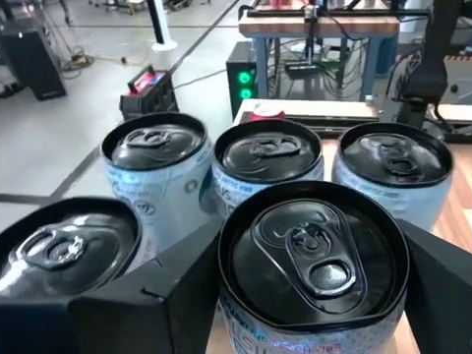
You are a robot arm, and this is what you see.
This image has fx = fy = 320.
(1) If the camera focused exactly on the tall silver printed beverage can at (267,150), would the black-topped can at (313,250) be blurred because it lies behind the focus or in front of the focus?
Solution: in front of the focus
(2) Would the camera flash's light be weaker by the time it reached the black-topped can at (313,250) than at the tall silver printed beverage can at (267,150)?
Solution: no
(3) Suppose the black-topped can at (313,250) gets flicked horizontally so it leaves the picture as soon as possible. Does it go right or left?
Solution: right
